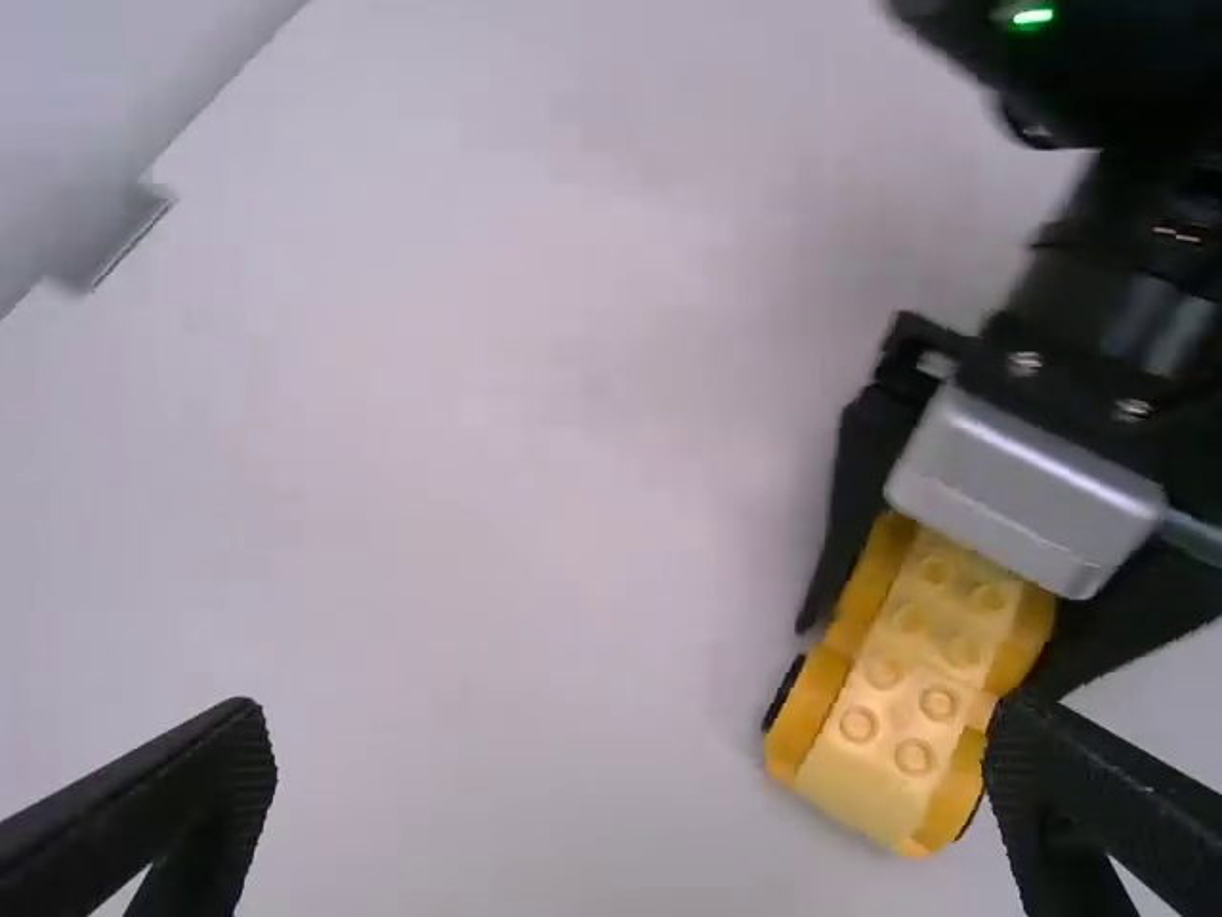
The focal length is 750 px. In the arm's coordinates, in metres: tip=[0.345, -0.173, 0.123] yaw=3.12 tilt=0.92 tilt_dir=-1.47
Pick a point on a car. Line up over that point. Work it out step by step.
Car: pixel (915, 698)
Where the gripper would land: (714, 790)
Offset right in the picture ≈ 0.059 m
Offset up in the picture ≈ 0.020 m
Picture right, in the arm's axes = (cos(yaw), sin(yaw)) = (cos(3.12), sin(3.12)) = (-1.000, 0.022)
Picture up, in the arm's axes = (-sin(yaw), cos(yaw)) = (-0.022, -1.000)
Move = offset right × picture right + offset up × picture up = 0.059 × (-1.000, 0.022) + 0.020 × (-0.022, -1.000) = (-0.059, -0.019) m
Goal = tip + move = (0.345, -0.173) + (-0.059, -0.019) = (0.286, -0.192) m
Distance to move = √((-0.059)² + (-0.019)²) = 0.062 m
Lined up before the move (within 0.02 m)? 0.062 ≥ 0.02, so no
